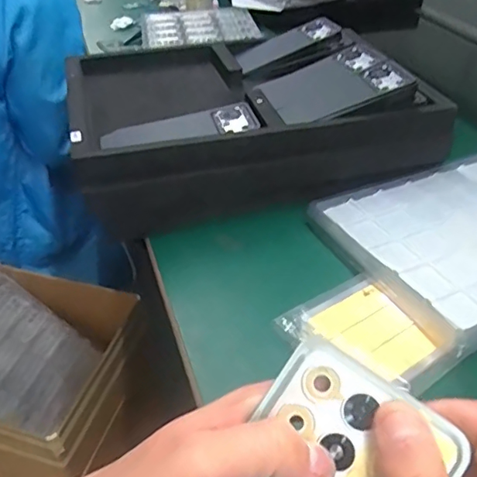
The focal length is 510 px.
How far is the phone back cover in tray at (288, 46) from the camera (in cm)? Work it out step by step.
Opposite edges: (240, 65), (336, 24)
Real span ≈ 14.9 cm
Apparent span = √((336 − 240)² + (65 − 24)²) = 104 px
Depth = focal length × real span ÷ apparent span = 510 × 14.9 ÷ 104 = 73.1 cm
